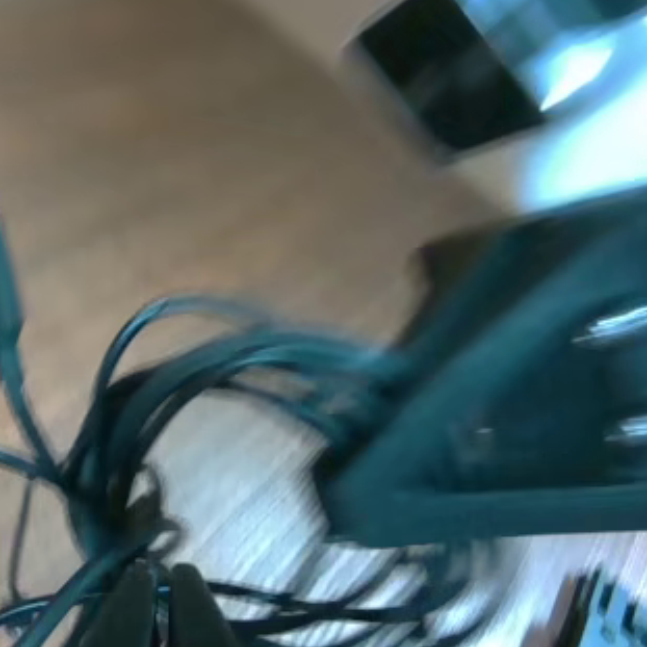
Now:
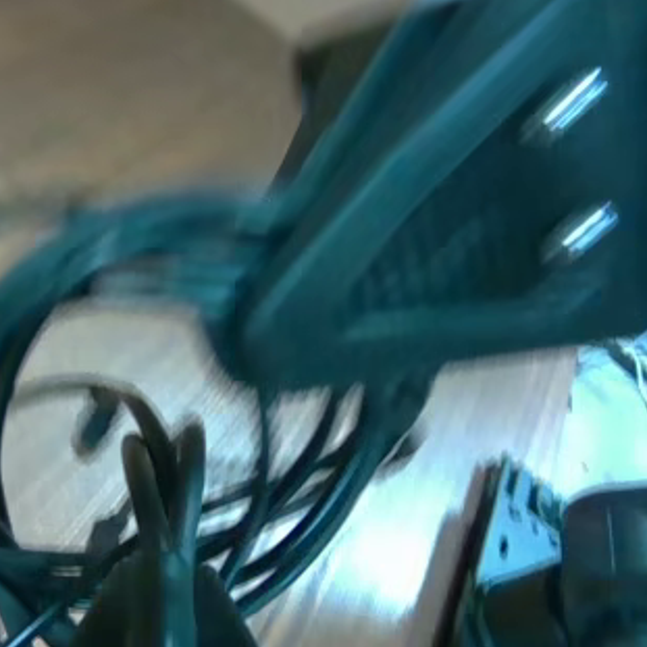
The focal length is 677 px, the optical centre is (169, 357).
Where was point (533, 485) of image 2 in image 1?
[629, 604]
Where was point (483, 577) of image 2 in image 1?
out of view
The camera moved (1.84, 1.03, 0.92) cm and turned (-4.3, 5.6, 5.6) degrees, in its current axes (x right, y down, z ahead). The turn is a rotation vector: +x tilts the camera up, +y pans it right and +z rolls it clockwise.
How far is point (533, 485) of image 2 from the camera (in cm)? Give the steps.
Same point in image 1: (629, 604)
Lens distortion: too large to triangulate
Estimated depth ~ 52.4 cm
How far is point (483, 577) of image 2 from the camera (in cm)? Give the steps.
Same point in image 1: out of view, so can't triangulate
Estimated depth ~ 45.0 cm
